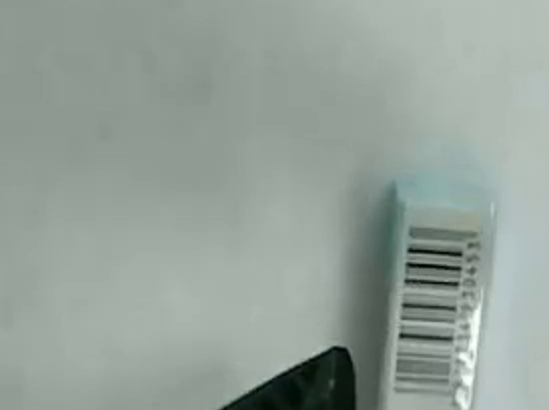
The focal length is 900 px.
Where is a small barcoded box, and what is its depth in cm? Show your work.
Position in the image: (429, 357)
Edges: (383, 355), (477, 360)
Size in pixels = √((477 - 383)² + (360 - 355)²) = 94 px
Real size ≈ 1.7 cm
Depth = focal length × real size / size in pixels = 900 × 1.7 / 94 = 16.3 cm
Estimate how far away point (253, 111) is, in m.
0.160
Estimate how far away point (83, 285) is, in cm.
17.0
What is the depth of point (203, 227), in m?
0.167
